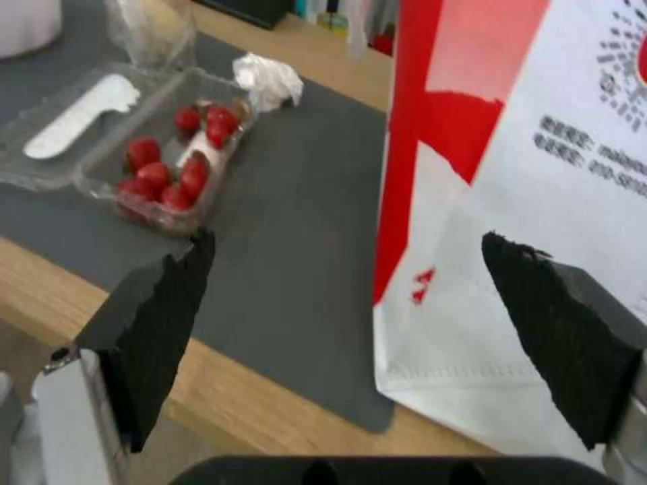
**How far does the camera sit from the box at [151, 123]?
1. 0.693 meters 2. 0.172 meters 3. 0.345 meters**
3

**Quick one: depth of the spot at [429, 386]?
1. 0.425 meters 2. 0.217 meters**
2

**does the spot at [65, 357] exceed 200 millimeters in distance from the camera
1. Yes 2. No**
2

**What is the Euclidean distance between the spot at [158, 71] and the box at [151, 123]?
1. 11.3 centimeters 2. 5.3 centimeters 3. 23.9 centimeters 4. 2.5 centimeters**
1

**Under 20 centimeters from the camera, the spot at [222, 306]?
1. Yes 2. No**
2

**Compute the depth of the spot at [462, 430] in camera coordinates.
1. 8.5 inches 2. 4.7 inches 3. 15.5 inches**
1

